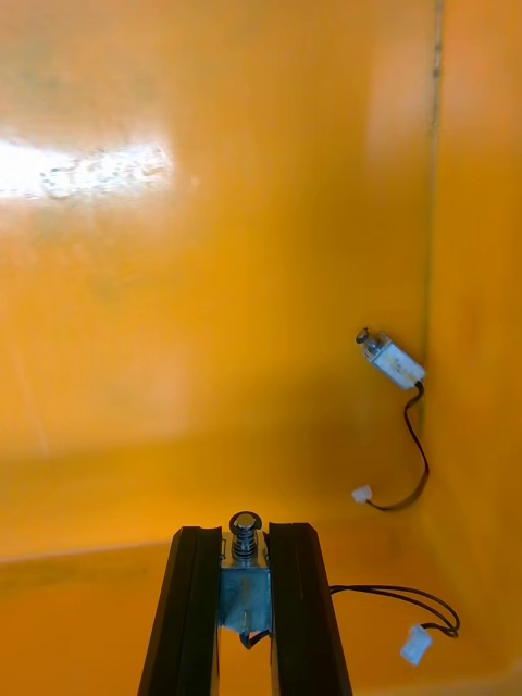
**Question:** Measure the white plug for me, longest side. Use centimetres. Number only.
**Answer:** 1.3

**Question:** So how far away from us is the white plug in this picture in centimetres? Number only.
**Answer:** 14.2

